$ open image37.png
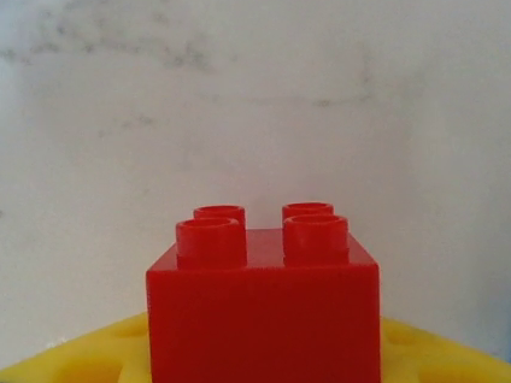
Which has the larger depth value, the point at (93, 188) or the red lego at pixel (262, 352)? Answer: the point at (93, 188)
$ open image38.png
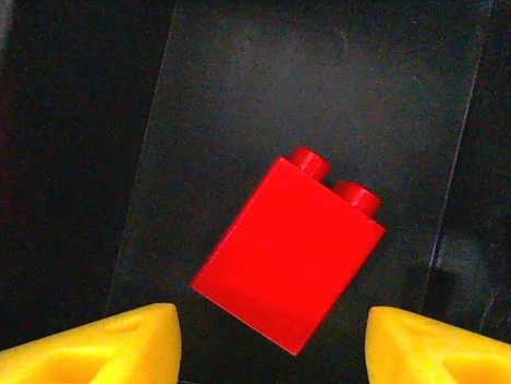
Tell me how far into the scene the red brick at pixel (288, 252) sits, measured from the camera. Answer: 10.1 cm
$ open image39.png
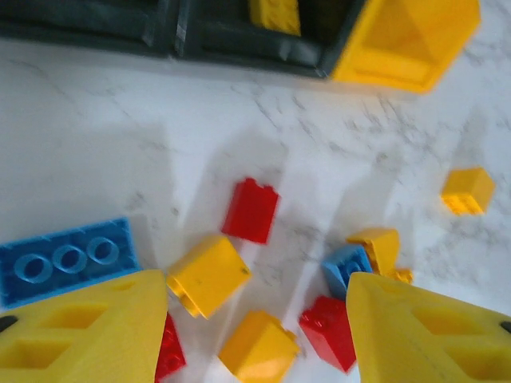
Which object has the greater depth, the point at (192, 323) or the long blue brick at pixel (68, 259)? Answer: the point at (192, 323)
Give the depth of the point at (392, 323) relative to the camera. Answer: 6.4 cm
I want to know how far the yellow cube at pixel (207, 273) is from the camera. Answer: 18.3 cm
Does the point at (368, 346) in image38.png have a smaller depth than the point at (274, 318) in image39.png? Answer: yes
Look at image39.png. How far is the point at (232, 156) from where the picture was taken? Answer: 23.1 cm
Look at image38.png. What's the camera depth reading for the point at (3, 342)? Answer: 7.8 cm
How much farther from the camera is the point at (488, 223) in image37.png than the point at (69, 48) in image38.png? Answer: 2.8 cm
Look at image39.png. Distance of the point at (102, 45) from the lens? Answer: 17.0 cm
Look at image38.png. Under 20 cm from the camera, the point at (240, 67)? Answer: yes
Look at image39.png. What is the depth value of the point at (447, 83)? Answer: 35.7 cm
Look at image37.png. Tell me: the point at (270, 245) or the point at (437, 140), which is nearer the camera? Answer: the point at (270, 245)
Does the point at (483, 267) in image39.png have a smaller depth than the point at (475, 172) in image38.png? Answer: no
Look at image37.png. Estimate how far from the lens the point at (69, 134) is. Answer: 10.6 cm
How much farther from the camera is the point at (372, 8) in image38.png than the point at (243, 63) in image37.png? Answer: 3.0 cm
